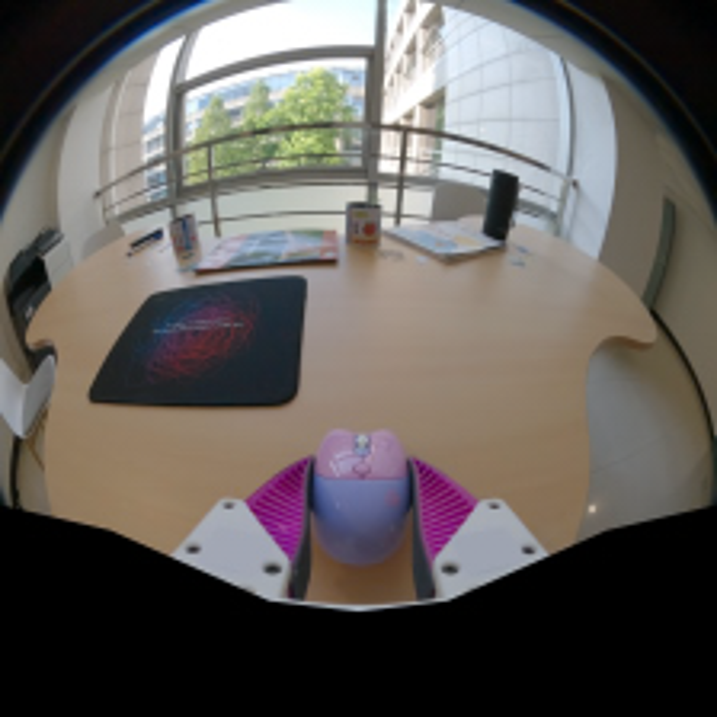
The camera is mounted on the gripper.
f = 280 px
closer one (the spot at pixel (497, 209), the spot at pixel (507, 452)) - The spot at pixel (507, 452)
the spot at pixel (334, 491) camera distance - 123 mm
the spot at pixel (206, 248) observed depth - 554 mm
more distant: the spot at pixel (577, 222) or the spot at pixel (347, 232) - The spot at pixel (577, 222)
the spot at pixel (225, 206) depth (from camera) - 1640 mm
the spot at pixel (334, 491) / the spot at pixel (497, 209) distance - 796 mm
est. distance the spot at pixel (206, 248) to the spot at pixel (577, 222) - 2344 mm
